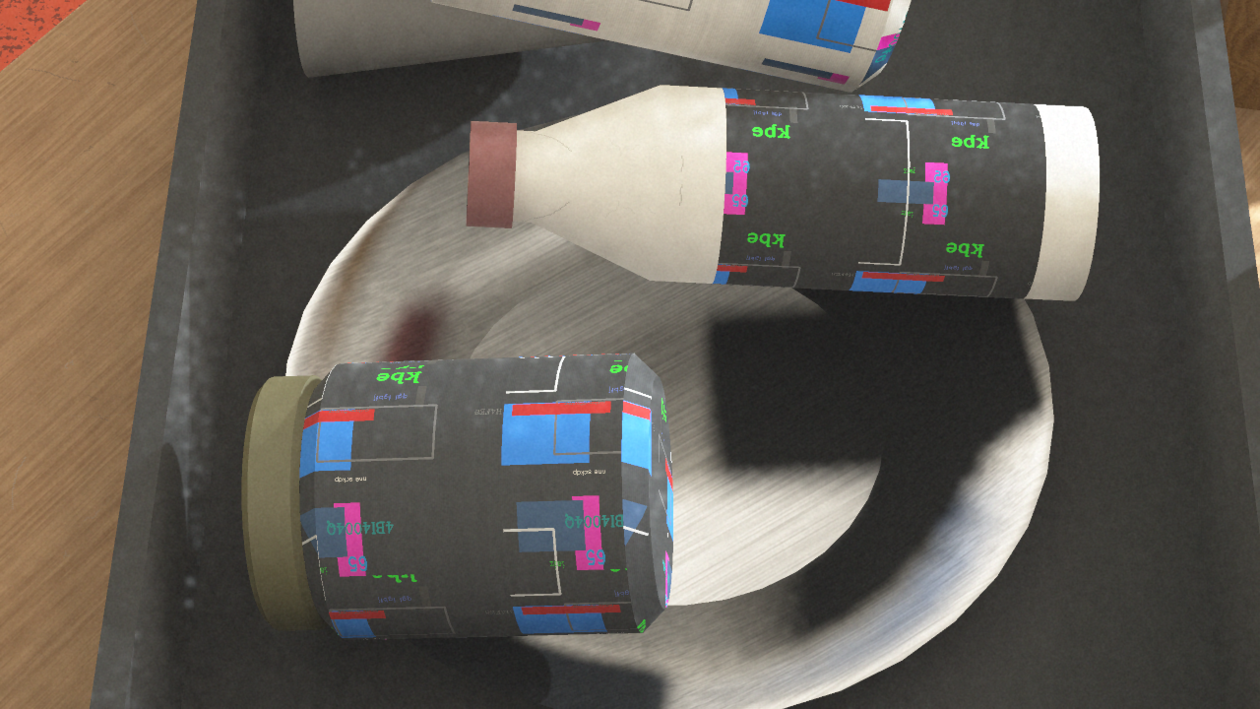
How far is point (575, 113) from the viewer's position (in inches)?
37.70

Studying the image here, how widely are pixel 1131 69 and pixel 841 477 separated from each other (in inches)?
7.52

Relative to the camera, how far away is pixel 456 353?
892mm

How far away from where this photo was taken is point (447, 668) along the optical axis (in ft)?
2.73

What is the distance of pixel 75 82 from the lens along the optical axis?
97.2cm

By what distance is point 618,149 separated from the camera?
84.2 cm

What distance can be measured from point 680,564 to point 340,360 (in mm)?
118

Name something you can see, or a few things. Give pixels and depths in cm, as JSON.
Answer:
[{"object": "bottle", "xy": [808, 190], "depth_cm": 83.9}]

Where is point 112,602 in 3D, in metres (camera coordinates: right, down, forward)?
(-0.130, 0.062, 0.759)

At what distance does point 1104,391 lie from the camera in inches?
34.97

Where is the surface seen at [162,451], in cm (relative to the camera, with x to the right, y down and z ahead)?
(-12.2, 2.5, 79.0)

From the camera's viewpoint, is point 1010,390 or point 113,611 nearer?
point 113,611

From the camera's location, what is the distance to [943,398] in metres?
0.87

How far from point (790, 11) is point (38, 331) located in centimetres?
24.8

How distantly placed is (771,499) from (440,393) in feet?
0.42

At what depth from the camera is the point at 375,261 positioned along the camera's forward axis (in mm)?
898

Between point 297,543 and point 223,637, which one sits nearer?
point 297,543
